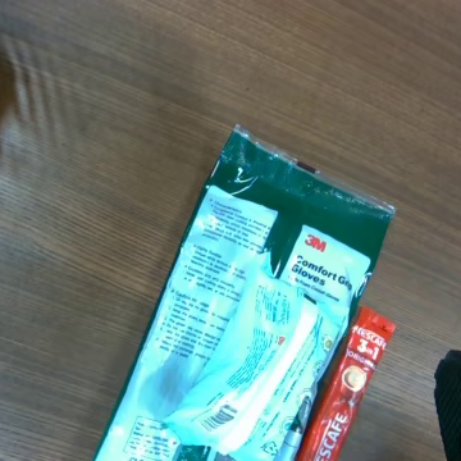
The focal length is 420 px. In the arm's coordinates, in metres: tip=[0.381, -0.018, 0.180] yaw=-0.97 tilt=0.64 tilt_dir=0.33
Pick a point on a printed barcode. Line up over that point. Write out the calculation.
Printed barcode: pixel (226, 414)
Going straight down, the gripper lands at: (163, 325)
Offset right in the picture ≈ 0.036 m
Offset up in the picture ≈ -0.049 m
Picture right, in the arm's axes = (cos(yaw), sin(yaw)) = (cos(-0.97), sin(-0.97)) = (0.565, -0.825)
Picture up, in the arm's axes = (-sin(yaw), cos(yaw)) = (0.825, 0.565)
Move = offset right * picture right + offset up * picture up = 0.036 * (0.565, -0.825) + (-0.049) * (0.825, 0.565) = (-0.020, -0.057) m
New position = tip + move = (0.381, -0.018) + (-0.020, -0.057) = (0.361, -0.075) m
Distance to move = sqrt((-0.020)^2 + (-0.057)^2) = 0.060 m
Lined up before the move (within 0.02 m)? 0.060 >= 0.02, so no
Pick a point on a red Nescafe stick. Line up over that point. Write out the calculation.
Red Nescafe stick: pixel (370, 333)
Going straight down, the gripper lands at: (163, 325)
Offset right in the picture ≈ 0.150 m
Offset up in the picture ≈ -0.007 m
Picture right, in the arm's axes = (cos(yaw), sin(yaw)) = (cos(-0.97), sin(-0.97)) = (0.565, -0.825)
Picture up, in the arm's axes = (-sin(yaw), cos(yaw)) = (0.825, 0.565)
Move = offset right * picture right + offset up * picture up = 0.150 * (0.565, -0.825) + (-0.007) * (0.825, 0.565) = (0.079, -0.128) m
New position = tip + move = (0.381, -0.018) + (0.079, -0.128) = (0.460, -0.146) m
Distance to move = sqrt(0.079^2 + (-0.128)^2) = 0.150 m
Lined up before the move (within 0.02 m)? 0.150 >= 0.02, so no
